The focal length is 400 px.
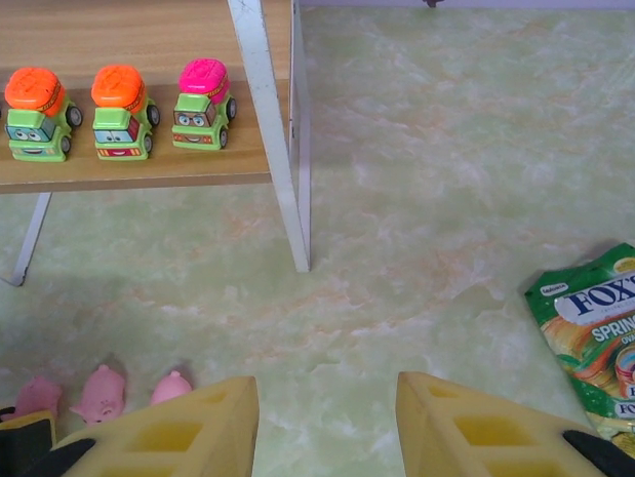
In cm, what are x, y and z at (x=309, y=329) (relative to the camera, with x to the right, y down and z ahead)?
(-0.7, 8.2, 36.0)

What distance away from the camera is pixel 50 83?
0.773 feet

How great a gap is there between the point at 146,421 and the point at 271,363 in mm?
288

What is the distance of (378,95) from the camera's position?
479mm

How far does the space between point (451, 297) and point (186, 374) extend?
247 mm

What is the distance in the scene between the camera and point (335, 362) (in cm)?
34.6

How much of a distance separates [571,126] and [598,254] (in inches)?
6.29

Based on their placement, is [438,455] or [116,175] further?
[116,175]

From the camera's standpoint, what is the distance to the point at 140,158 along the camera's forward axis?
24.2cm

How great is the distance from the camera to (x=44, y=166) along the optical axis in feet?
0.813

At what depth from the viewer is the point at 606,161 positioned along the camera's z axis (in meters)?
0.426

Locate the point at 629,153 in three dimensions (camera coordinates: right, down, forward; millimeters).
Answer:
(341, -93, 429)

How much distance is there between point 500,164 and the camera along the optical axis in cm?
42.9

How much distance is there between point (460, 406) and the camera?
0.072 metres

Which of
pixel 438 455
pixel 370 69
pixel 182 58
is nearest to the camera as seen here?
pixel 438 455

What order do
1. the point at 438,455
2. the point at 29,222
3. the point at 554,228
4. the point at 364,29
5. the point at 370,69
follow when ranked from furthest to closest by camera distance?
the point at 364,29, the point at 370,69, the point at 29,222, the point at 554,228, the point at 438,455

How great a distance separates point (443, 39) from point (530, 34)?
0.115 m

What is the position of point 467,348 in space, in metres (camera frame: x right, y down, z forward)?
(0.131, 0.096, 0.347)

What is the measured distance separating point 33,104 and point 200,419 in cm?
24.0

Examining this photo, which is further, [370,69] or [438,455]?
[370,69]

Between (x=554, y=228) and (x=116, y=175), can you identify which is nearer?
(x=116, y=175)

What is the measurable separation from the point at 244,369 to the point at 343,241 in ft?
0.493

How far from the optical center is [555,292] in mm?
354
